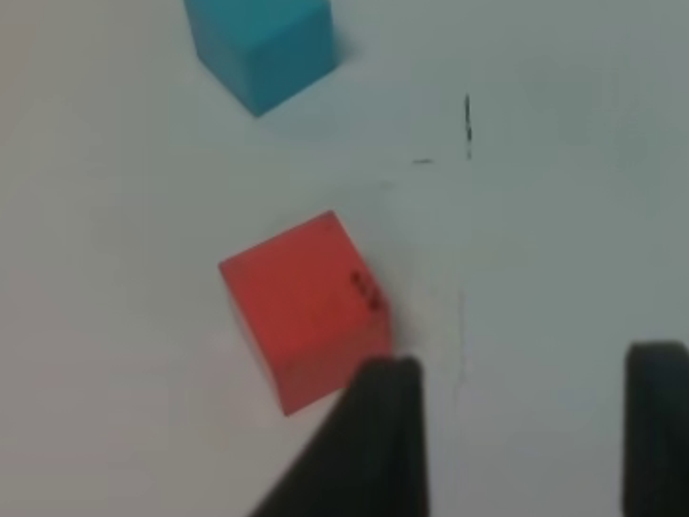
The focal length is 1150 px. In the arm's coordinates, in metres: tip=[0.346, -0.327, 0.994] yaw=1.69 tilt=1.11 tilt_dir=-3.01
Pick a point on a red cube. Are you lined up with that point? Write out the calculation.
Red cube: at (305, 309)
Going straight down, the gripper lands: below the picture
Offset right in the picture ≈ -0.050 m
Offset up in the picture ≈ 0.130 m
Picture right, in the arm's axes = (cos(yaw), sin(yaw)) = (cos(1.69), sin(1.69)) = (-0.119, 0.993)
Picture up, in the arm's axes = (-sin(yaw), cos(yaw)) = (-0.993, -0.119)
Move = offset right × picture right + offset up × picture up = -0.050 × (-0.119, 0.993) + 0.130 × (-0.993, -0.119) = (-0.123, -0.065) m
Target = tip + move = (0.346, -0.327) + (-0.123, -0.065) = (0.223, -0.392) m
Length of the move = √((-0.123)² + (-0.065)²) = 0.139 m
Lined up (within 0.02 m)? 0.139 ≥ 0.02, so no
